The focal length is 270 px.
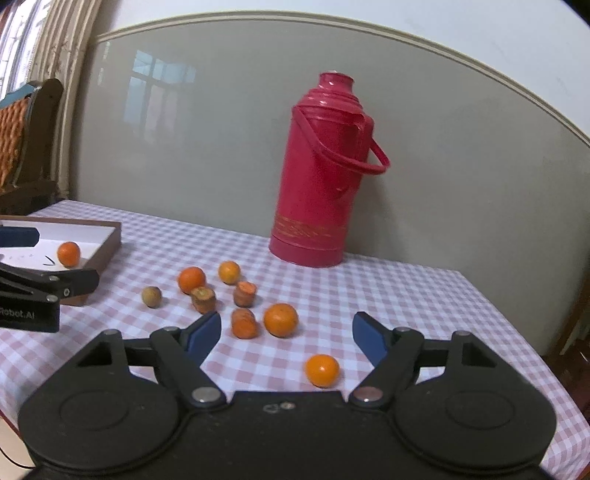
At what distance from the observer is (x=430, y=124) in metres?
0.537

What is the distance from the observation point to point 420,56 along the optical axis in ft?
1.593

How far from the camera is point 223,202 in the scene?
0.659 metres

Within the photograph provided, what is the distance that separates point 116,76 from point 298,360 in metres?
0.870

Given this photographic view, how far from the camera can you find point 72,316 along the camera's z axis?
0.244m

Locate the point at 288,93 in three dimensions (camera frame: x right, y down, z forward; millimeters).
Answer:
(0, -360, 559)

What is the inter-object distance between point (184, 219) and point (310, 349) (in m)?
0.527

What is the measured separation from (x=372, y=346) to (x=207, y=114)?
0.653 meters

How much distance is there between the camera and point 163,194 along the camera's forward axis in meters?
0.670

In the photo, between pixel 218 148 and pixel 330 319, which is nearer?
pixel 330 319

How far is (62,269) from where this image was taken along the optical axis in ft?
1.054

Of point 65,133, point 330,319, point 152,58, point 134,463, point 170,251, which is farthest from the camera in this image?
point 65,133

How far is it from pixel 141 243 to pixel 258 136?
34.9 centimetres

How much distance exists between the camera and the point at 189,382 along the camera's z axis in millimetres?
60

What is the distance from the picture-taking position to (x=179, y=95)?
0.584 meters

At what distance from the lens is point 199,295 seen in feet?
1.044

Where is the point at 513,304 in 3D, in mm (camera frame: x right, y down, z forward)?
(707, 171, 638)

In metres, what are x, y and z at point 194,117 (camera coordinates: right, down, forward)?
(-0.231, -0.327, 0.599)

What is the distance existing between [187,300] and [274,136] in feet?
1.400

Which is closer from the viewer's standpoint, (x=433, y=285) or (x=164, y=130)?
(x=433, y=285)

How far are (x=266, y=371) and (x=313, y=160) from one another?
347mm

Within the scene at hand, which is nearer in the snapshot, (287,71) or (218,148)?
(287,71)

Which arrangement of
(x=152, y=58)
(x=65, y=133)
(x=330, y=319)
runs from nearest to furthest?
(x=330, y=319)
(x=152, y=58)
(x=65, y=133)
